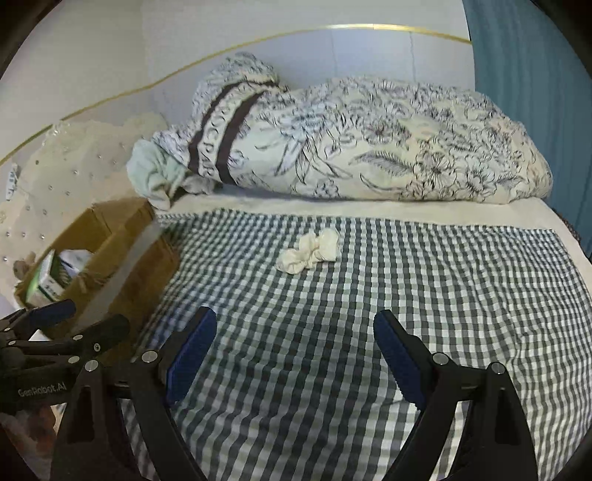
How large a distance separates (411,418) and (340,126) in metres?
0.507

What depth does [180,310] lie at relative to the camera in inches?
11.76

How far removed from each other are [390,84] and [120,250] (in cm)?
78.0

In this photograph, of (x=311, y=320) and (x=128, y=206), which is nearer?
(x=311, y=320)

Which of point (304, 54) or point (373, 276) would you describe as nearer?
point (373, 276)

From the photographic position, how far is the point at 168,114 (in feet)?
4.181

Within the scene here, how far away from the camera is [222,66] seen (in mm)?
673

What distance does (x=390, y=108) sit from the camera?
19.88 inches

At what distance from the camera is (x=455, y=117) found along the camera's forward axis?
0.449 metres

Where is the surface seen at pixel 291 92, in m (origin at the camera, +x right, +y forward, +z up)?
(-0.016, 0.719, 0.589)

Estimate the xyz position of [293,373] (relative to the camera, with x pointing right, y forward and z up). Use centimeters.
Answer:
(-0.3, 21.3, -13.1)

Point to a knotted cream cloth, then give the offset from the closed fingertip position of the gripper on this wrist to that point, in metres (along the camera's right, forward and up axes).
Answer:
(309, 251), offset (0.018, 0.201, 0.033)

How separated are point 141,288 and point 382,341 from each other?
1.080 feet

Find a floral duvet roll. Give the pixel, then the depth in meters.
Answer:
[370,147], 0.411 meters

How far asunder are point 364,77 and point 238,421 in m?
0.852

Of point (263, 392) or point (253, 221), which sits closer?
point (263, 392)

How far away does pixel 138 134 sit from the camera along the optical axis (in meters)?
1.112

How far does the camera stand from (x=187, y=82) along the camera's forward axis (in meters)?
1.083

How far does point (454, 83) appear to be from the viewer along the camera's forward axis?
26.96 inches
